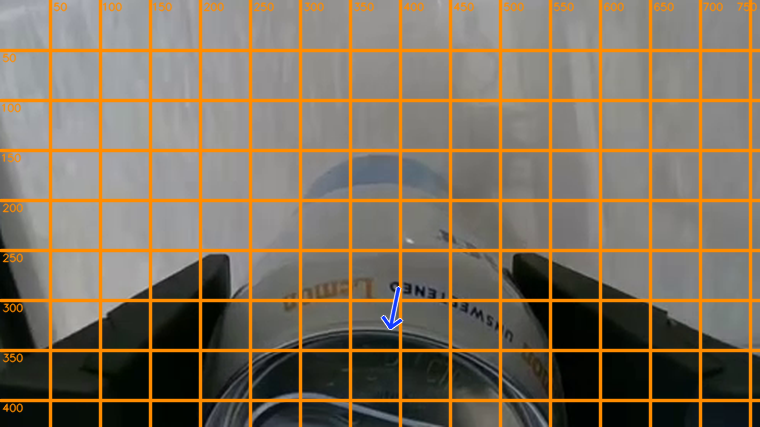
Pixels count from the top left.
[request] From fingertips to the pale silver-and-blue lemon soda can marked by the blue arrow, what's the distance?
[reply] about 1.5 inches
